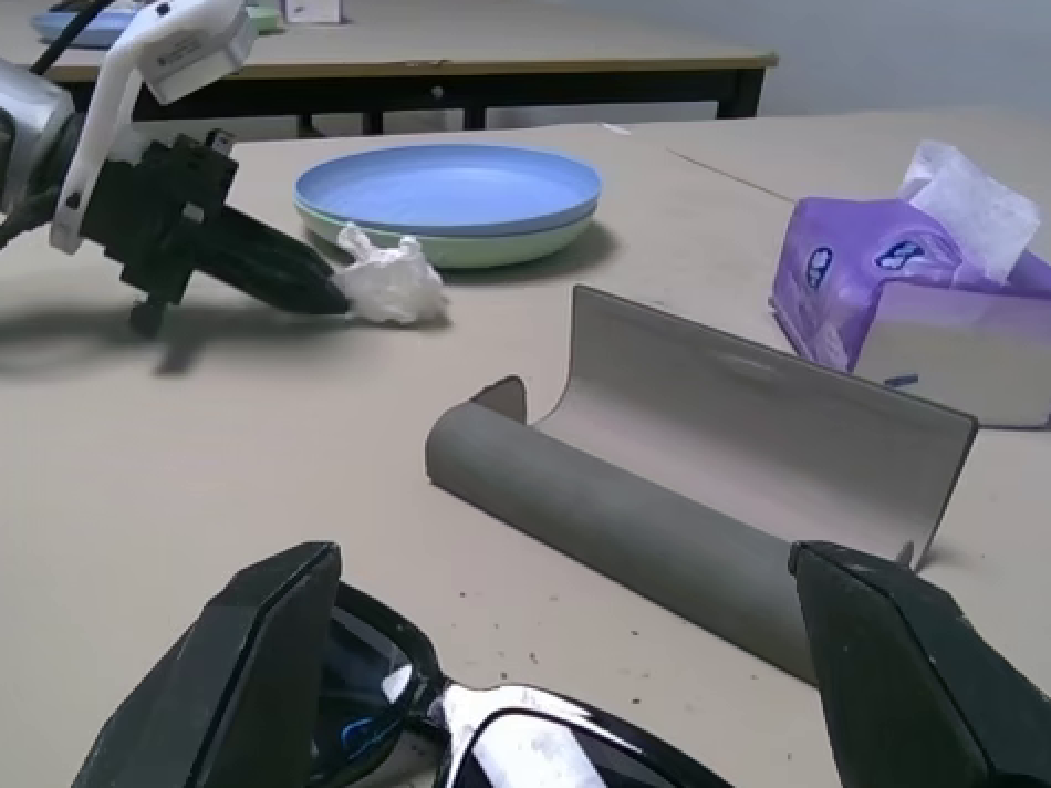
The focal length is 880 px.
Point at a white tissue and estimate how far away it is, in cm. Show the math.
Location: (985, 213)
Edge pixels: (949, 231), (988, 175)
Size in the image = sqrt((988 - 949)**2 + (231 - 175)**2) = 68 px
True size ~ 2.7 cm
Depth = focal length * true size / size in the image = 880 * 2.7 / 68 = 34.9 cm
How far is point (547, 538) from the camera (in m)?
0.28
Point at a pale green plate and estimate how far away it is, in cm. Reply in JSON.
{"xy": [498, 251], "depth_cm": 48.0}
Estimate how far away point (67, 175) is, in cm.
35.8
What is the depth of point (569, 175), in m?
0.58
